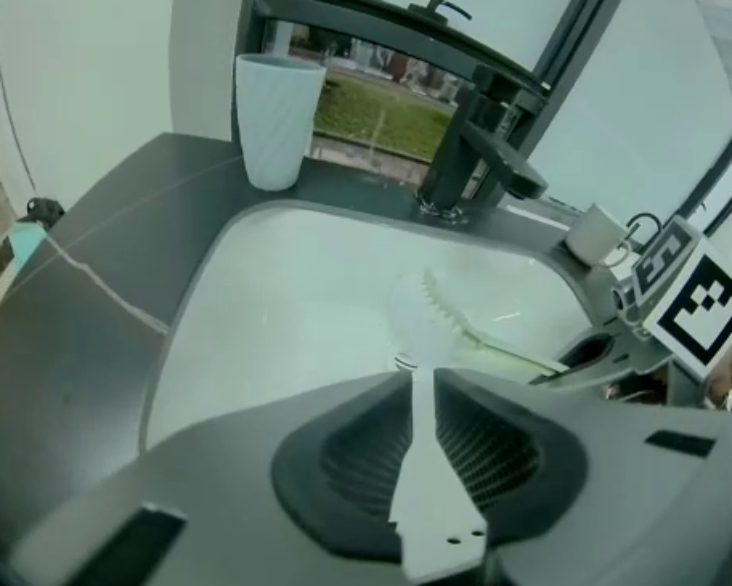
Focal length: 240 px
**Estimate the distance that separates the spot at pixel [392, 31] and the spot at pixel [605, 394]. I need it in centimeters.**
~88.5cm

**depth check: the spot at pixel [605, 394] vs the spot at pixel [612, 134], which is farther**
Probably the spot at pixel [612, 134].

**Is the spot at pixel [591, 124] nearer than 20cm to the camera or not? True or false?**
false

